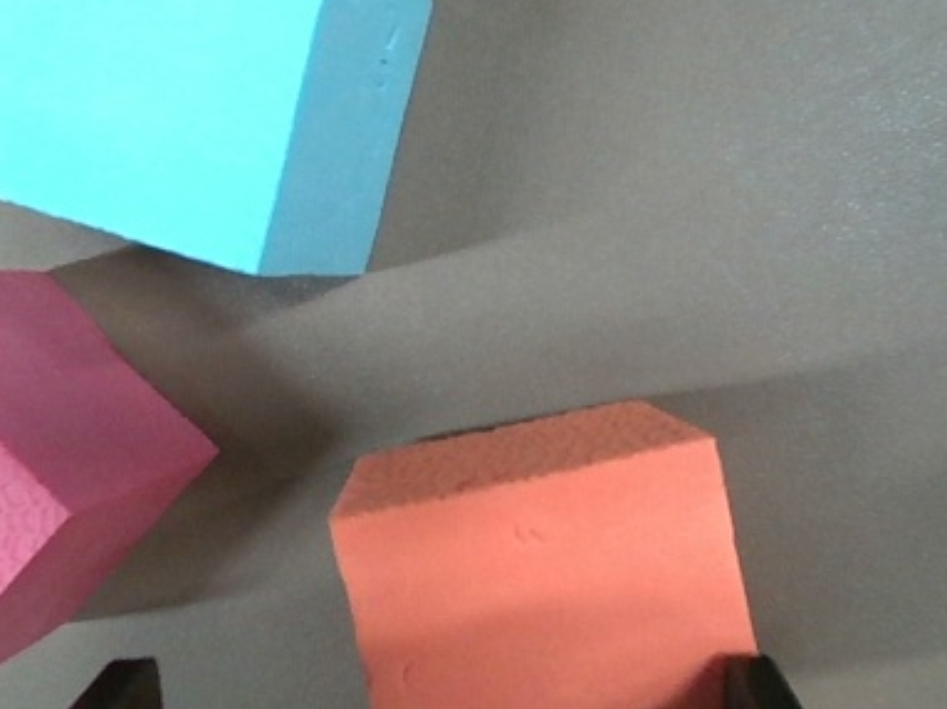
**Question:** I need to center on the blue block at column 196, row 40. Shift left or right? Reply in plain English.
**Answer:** The side of the gripper that the blue block at column 196, row 40 is on is the left.

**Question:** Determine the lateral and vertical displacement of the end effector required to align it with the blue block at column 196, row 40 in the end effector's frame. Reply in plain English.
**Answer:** The alignment correction needed for the blue block at column 196, row 40 in the gripper's frame is 4.0 centimeters to the left and 10.6 centimeters up.

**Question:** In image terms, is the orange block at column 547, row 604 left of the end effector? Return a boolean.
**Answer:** false

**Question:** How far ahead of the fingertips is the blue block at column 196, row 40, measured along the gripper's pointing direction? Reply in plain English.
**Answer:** Depth-wise, along the approach, the blue block at column 196, row 40 lies in front of the fingers by 0.5 centimeters.

